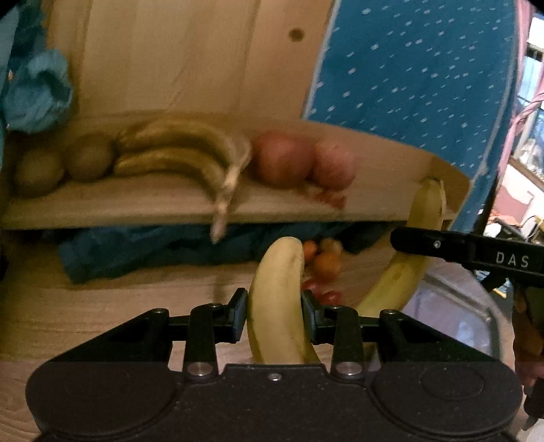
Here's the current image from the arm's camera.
Of the wooden panel @ (x=190, y=57) and the yellow banana @ (x=277, y=289), the one in front from the camera's view is the yellow banana.
As for the point at (x=98, y=411) and the blue dotted panel @ (x=425, y=67), the farther away is the blue dotted panel @ (x=425, y=67).
From the viewpoint of this photo, the wooden board @ (x=136, y=207) is 20.8 centimeters away.
The depth of the point at (x=209, y=332) is 8.1 centimeters.
The actual distance between the blue dotted panel @ (x=425, y=67) and the wooden board @ (x=136, y=207) is close to 44.9 centimeters.
